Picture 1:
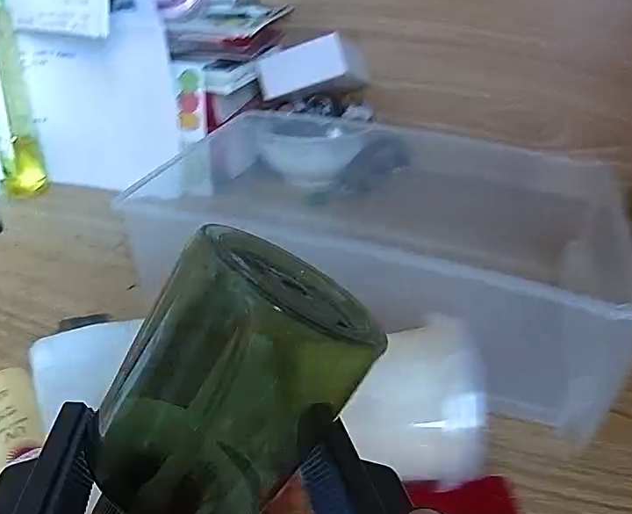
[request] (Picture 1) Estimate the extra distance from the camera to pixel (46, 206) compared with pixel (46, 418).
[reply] 22.6 cm
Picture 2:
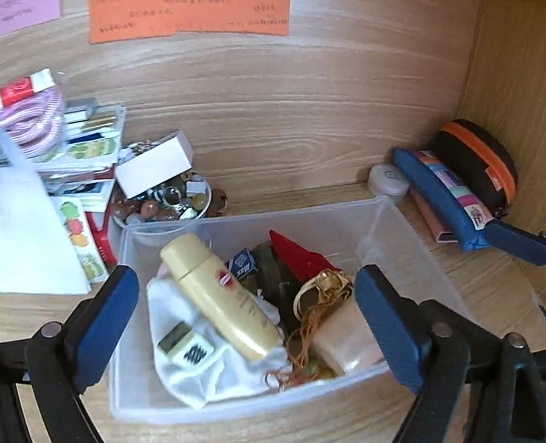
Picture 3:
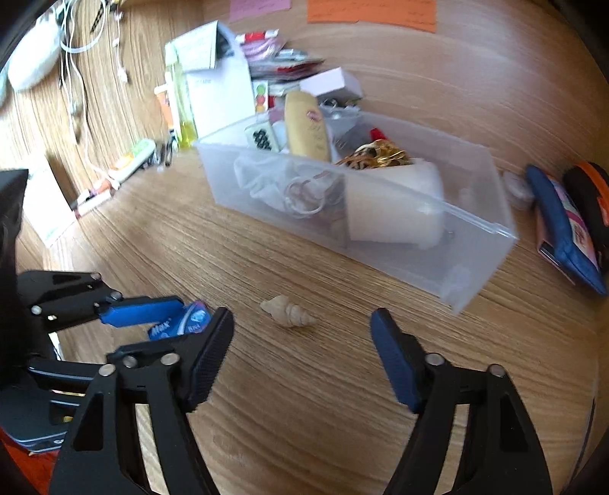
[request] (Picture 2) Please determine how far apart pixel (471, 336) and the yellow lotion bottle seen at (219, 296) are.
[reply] 15.1 cm
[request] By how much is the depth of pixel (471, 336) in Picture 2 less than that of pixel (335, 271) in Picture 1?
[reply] 16.1 cm
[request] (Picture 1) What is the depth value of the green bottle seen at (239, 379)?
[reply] 8.9 cm
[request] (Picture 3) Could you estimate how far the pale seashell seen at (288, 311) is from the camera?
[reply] 14.8 cm
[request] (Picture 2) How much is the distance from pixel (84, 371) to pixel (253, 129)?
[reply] 31.3 cm
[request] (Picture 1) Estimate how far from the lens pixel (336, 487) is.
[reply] 8.6 cm
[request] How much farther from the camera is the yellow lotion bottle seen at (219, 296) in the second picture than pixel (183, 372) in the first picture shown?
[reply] 9.6 cm
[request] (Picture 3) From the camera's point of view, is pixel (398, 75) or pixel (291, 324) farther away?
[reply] Pixel (398, 75)
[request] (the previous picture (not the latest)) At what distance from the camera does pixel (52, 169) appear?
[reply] 17.8 cm
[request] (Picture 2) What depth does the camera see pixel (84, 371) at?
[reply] 6.3 cm
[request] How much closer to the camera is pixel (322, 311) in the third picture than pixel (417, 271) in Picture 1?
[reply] 6.5 cm
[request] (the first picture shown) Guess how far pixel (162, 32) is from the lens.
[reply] 35.4 cm
